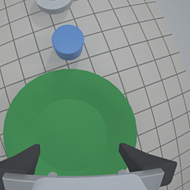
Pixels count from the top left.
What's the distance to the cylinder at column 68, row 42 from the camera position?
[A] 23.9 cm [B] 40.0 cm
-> [A] 23.9 cm
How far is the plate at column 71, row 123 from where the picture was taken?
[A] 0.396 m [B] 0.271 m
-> [B] 0.271 m
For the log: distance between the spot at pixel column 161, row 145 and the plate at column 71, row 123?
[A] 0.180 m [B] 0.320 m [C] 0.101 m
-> [A] 0.180 m
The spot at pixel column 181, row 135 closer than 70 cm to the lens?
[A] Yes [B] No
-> [A] Yes
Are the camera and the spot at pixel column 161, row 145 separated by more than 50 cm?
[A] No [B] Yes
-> [A] No
